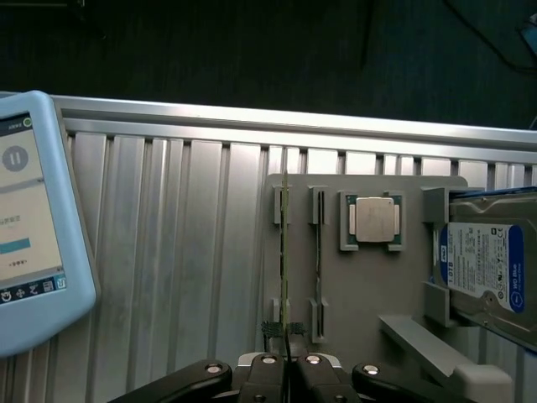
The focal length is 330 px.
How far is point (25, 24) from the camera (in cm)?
115.9
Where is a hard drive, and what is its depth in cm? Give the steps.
Pixel: (485, 264)
Endpoints: (484, 191), (484, 327)
Size in pixels = 327 − 191 = 136 px
Actual size ≈ 10.3 cm
Depth = focal length × actual size ÷ size in pixels = 330 × 10.3 ÷ 136 = 25.0 cm
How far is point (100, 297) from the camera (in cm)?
33.1
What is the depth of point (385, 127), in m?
0.34
